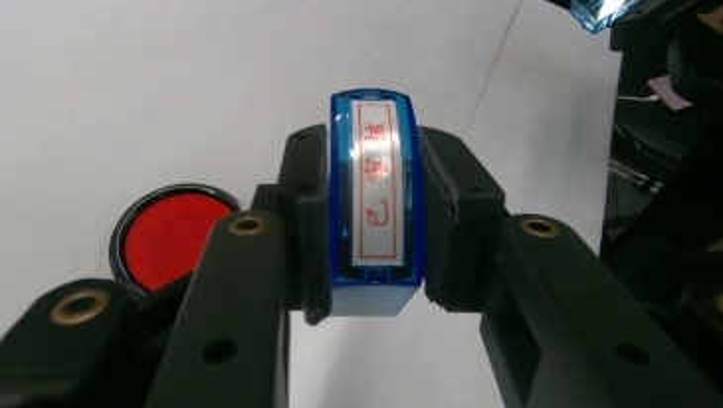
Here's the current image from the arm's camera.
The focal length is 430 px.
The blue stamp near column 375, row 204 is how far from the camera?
10.0 cm

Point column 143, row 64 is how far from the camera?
27.1 cm

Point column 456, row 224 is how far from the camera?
8.5 cm

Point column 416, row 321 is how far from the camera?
22.3 cm

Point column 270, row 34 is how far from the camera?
31.4 cm

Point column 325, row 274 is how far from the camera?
9.0 cm

